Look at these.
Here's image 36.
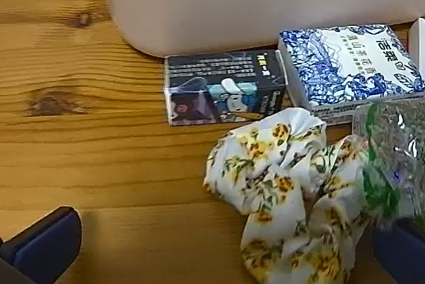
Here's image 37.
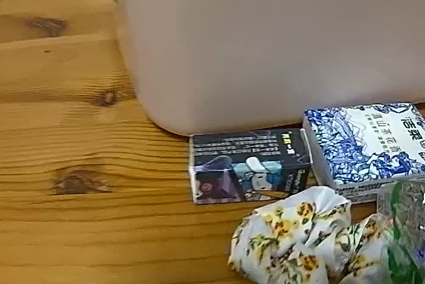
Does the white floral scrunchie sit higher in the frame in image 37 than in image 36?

no

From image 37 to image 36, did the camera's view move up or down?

down

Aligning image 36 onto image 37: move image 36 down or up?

down

